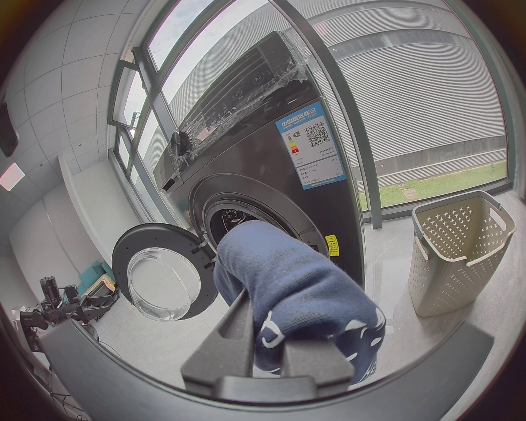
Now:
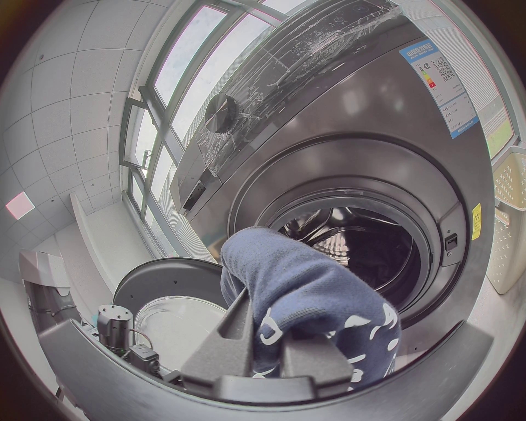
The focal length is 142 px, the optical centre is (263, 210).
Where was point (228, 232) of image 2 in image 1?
[189, 209]
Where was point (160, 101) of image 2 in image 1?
[153, 64]
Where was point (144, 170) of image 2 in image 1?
[131, 130]
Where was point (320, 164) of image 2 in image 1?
[229, 186]
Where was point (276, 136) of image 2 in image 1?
[206, 166]
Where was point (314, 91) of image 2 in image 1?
[222, 147]
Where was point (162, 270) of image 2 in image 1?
[147, 230]
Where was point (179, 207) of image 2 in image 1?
[159, 187]
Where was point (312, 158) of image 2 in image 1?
[224, 182]
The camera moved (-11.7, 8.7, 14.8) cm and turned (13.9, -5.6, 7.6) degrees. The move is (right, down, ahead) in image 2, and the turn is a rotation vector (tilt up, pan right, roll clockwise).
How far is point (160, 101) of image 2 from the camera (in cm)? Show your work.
In image 1: (153, 64)
Lens distortion: too large to triangulate
Depth by eye ~ 123.6 cm
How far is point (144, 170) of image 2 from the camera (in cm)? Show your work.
In image 1: (131, 130)
Lens distortion: too large to triangulate
Depth by eye ~ 193.3 cm
